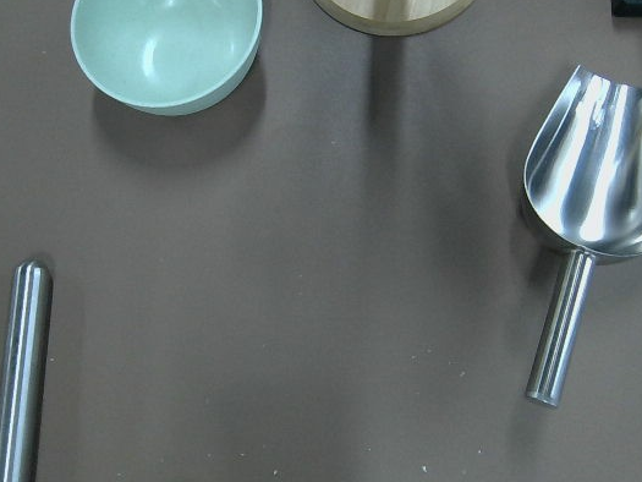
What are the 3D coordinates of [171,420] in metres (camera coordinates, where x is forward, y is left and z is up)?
(0.382, 0.102, -0.122)

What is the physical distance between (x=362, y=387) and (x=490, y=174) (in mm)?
173

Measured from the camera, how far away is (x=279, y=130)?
42.1 cm

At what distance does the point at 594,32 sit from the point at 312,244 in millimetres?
259

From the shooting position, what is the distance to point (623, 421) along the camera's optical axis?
36.4 centimetres

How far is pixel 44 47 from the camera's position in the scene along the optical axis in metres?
0.450

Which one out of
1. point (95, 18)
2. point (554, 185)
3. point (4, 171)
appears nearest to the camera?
point (554, 185)

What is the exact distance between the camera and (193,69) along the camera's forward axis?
0.427 meters

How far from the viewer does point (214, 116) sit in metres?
0.427

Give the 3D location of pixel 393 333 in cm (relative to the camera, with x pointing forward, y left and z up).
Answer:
(38.4, -4.9, -6.3)

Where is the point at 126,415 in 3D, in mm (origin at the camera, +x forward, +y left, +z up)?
(384, 134, -120)

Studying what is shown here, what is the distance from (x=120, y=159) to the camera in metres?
0.425

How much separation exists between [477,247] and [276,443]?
0.190 meters

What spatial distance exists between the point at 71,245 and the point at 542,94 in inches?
14.20

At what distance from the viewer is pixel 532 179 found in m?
0.363

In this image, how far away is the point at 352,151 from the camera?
16.30 inches

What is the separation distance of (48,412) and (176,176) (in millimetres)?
190

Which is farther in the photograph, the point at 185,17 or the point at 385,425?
the point at 185,17

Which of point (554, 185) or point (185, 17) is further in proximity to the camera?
point (185, 17)

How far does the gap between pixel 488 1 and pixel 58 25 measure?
340 mm

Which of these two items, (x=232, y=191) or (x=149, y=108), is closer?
(x=149, y=108)

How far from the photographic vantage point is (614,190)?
1.215 ft

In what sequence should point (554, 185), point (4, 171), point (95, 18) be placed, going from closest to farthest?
point (554, 185)
point (95, 18)
point (4, 171)
